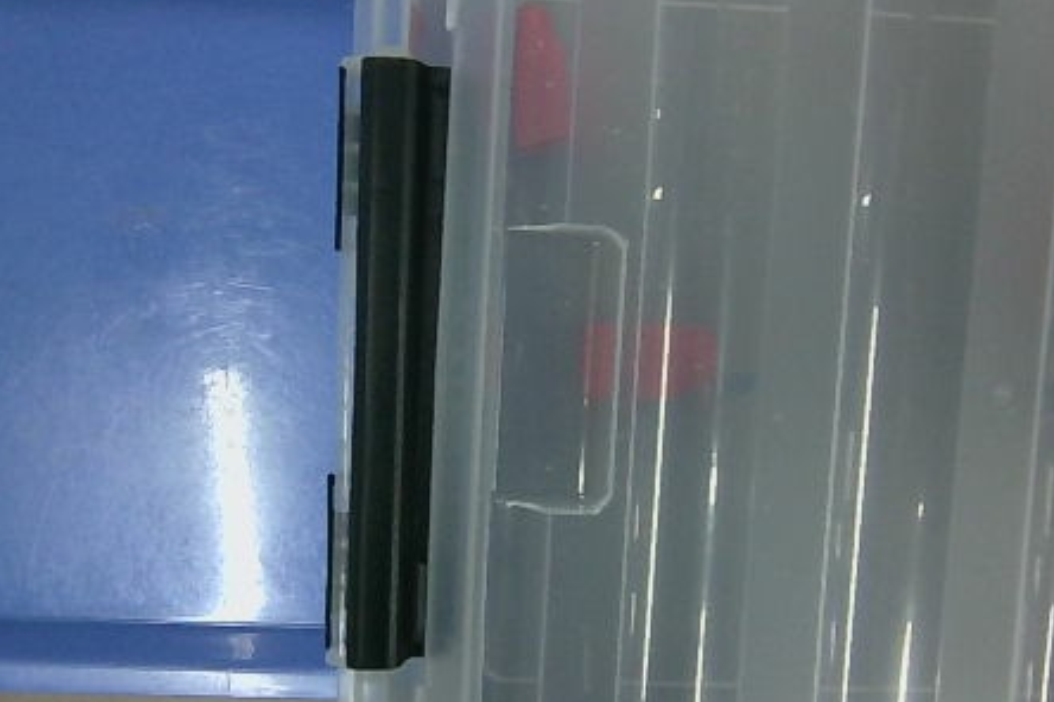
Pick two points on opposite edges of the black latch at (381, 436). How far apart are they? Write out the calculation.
Physical size ≈ 17.6 cm
Endpoints: (371, 668), (399, 57)
Size in pixels = √((399 - 371)² + (668 - 57)²) = 612 px
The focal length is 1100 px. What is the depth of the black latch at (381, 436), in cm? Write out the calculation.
Depth = focal length · physical size / size in pixels = 1100 · 17.6 / 612 = 31.6 cm
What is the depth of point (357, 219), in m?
0.32
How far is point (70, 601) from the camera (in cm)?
49.5
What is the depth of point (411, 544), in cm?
32.4
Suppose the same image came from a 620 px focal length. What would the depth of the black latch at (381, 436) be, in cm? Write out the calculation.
Depth = focal length · physical size / size in pixels = 620 · 17.6 / 612 = 17.8 cm
